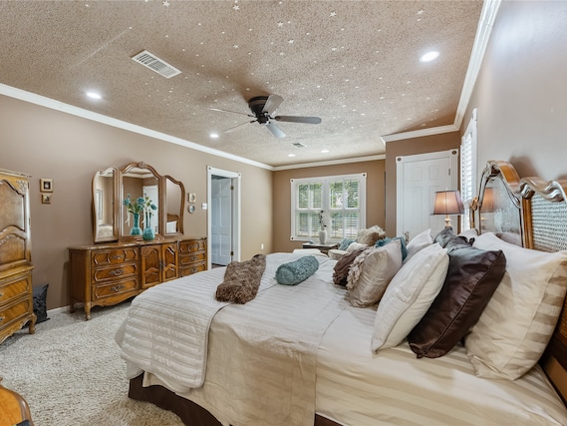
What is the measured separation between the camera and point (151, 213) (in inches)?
158

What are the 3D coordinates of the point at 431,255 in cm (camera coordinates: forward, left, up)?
(111, -60, -17)

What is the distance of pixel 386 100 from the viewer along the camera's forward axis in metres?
3.10

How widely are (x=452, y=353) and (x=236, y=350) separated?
90 centimetres

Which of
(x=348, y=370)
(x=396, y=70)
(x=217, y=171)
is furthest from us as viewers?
(x=217, y=171)

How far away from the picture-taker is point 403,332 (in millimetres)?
1069

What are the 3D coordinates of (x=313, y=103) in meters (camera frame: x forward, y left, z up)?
(3.12, -0.34, 1.29)

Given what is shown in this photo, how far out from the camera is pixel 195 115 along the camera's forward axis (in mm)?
3413

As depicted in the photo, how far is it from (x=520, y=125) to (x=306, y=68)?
1.63 metres

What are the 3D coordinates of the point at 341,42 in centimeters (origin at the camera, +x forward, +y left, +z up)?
(204, -44, 130)

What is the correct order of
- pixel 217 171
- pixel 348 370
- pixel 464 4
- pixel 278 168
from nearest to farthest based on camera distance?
pixel 348 370 → pixel 464 4 → pixel 217 171 → pixel 278 168

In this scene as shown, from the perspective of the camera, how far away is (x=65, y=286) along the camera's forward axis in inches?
123

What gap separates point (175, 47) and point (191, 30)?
26 cm

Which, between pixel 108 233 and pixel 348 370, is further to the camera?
pixel 108 233

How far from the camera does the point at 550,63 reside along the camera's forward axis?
1094mm

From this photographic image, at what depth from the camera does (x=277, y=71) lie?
241 centimetres

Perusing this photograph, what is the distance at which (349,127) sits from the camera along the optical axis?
13.2 feet

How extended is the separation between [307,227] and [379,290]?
207 inches

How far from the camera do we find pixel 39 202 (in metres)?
2.91

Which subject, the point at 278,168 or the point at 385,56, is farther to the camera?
the point at 278,168

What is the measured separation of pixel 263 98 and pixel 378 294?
89.5 inches

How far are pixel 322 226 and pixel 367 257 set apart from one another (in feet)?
16.3
